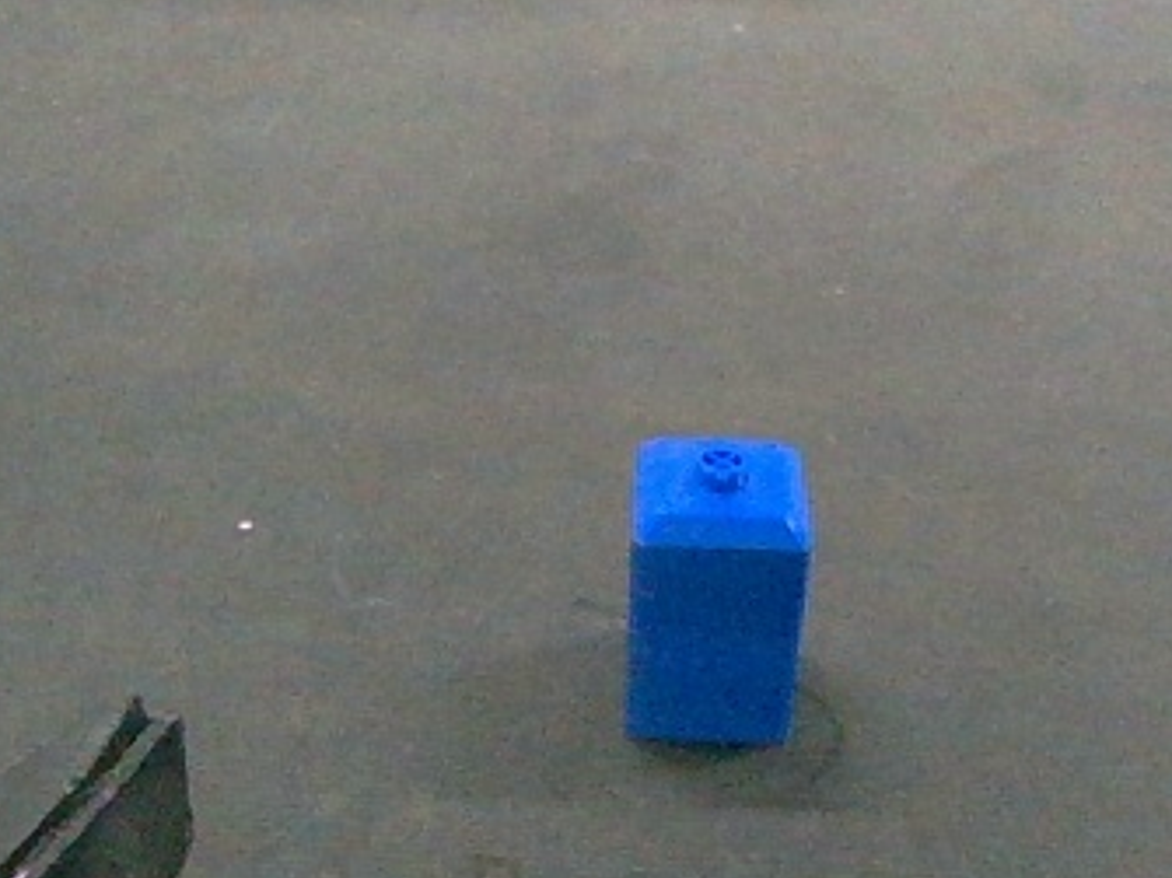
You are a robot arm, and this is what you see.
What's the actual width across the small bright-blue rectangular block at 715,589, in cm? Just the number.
4.5
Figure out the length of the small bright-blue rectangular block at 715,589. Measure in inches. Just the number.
3.3
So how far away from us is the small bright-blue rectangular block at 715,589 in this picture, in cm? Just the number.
35.6
